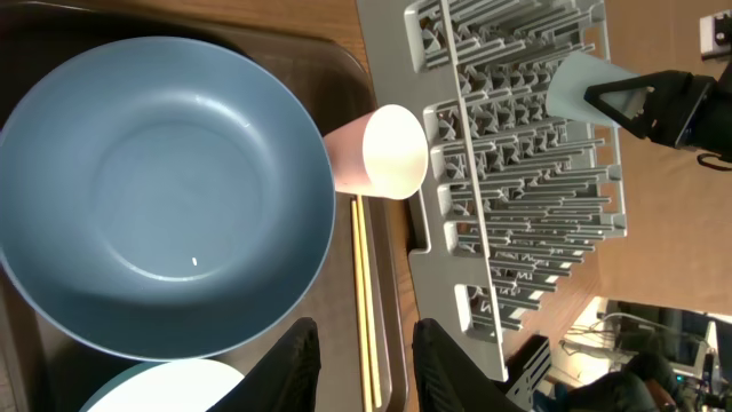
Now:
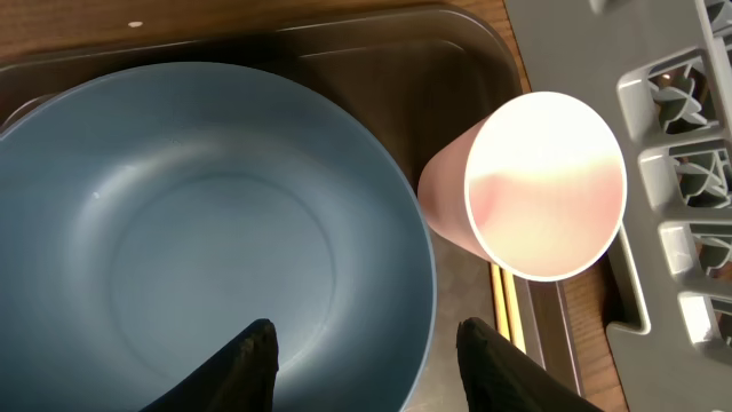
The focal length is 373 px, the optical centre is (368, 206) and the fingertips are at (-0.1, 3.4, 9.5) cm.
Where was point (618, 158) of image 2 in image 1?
[424, 147]
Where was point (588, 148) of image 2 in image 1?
[412, 139]
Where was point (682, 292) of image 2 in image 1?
[445, 222]
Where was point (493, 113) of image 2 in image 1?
[374, 112]
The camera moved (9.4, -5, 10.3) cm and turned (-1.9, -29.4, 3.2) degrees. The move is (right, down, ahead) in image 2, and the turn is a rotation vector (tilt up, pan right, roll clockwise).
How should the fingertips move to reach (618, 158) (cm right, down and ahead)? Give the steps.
Match in image 1: (424, 147)
Lens distortion: small
With the camera's turn undone = (424, 147) rotated by (1.9, 29.4, -3.2) degrees = (655, 107)
Shift in y = 107 - 158 = -51 px
Pixels from centre = 107 - 206 = -99 px
Depth = (focal length * move down - pixels from centre * move ahead) / shift = (373 * (-5) - (-99) * 10.3) / (-51) = (-1865 - (-1019.7)) / (-51) = -845.3 / (-51) = 16.6 cm
Right of the camera = (x - centre x) * depth / focal length = (618 - 368) * 16.6 / 373 = 11.1 cm
Down from the camera = (y - centre y) * depth / focal length = (158 - 206) * 16.6 / 373 = -2.1 cm
Offset = (right, down, depth) - fingertips = (11.1, -2.1, 16.6) - (-0.1, 3.4, 9.5) = (11.2, -5.5, 7.1) cm
Would closing now pinch that exact spot? no
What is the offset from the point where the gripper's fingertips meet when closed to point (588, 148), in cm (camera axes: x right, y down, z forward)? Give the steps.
Match in image 1: (412, 139)
Lens distortion: small
With the camera's turn undone = (412, 139) rotated by (1.9, 29.4, -3.2) degrees = (636, 100)
Shift in x = 636 - 588 = 48 px
Pixels from centre = 636 - 368 = 268 px
Depth = (focal length * move right - pixels from centre * move ahead) / shift = (373 * 9.4 - 268 * 10.3) / 48 = (3506.2 - 2760.4) / 48 = 745.8 / 48 = 15.5 cm
Right of the camera = (x - centre x) * depth / focal length = (588 - 368) * 15.5 / 373 = 9.1 cm
Down from the camera = (y - centre y) * depth / focal length = (148 - 206) * 15.5 / 373 = -2.4 cm
Offset = (right, down, depth) - fingertips = (9.1, -2.4, 15.5) - (-0.1, 3.4, 9.5) = (9.2, -5.8, 6.0) cm
Would closing now pinch that exact spot? no
